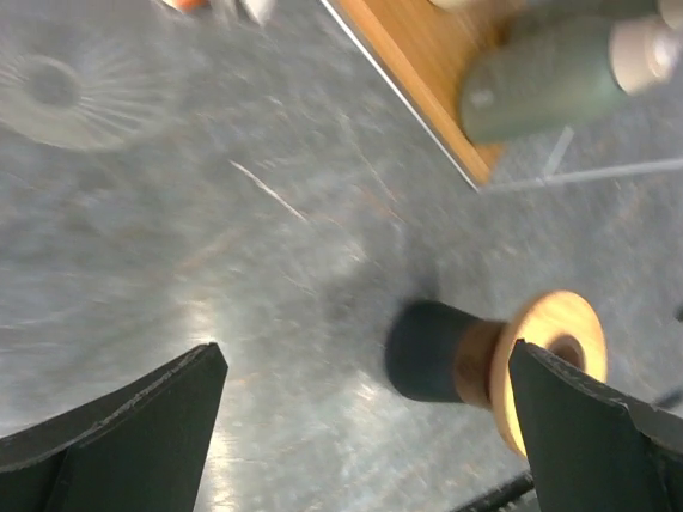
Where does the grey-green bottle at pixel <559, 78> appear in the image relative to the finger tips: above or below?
above

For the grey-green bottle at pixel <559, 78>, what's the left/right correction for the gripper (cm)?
right by 14.3

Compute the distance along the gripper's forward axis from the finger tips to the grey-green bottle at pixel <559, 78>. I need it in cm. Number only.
28.5

